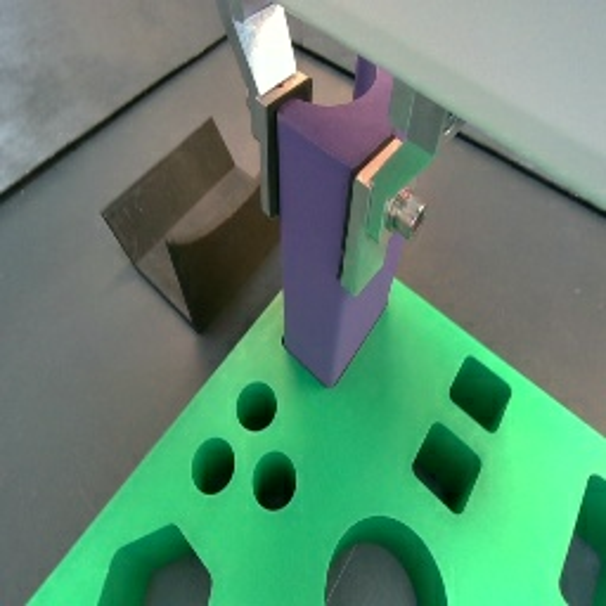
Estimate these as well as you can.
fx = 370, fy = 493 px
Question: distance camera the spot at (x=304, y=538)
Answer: about 0.174 m

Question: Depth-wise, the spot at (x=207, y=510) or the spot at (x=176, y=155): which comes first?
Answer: the spot at (x=207, y=510)

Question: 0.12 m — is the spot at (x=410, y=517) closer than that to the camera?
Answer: no

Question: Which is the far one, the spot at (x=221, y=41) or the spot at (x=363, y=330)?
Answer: the spot at (x=221, y=41)

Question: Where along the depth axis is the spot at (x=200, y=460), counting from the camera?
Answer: about 0.198 m

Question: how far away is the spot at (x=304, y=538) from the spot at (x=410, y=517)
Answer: about 0.052 m

